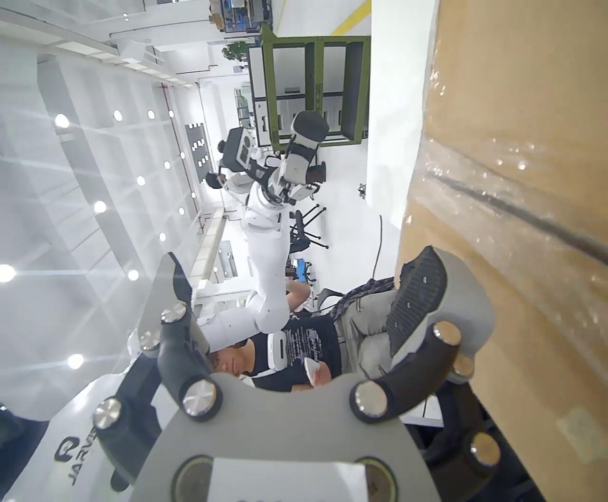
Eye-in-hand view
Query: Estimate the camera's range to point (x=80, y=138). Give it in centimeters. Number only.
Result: 402.0
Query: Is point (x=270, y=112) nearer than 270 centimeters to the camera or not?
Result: Yes
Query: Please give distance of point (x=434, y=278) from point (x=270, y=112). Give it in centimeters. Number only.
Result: 181.9
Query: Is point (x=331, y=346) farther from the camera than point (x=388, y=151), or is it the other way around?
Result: point (x=331, y=346)
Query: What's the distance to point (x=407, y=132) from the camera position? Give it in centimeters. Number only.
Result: 41.6
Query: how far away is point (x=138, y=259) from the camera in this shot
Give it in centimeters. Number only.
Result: 481.4
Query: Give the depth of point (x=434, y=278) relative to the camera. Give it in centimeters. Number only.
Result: 7.7
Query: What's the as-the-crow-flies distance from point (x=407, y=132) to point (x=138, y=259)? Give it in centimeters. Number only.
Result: 570.5
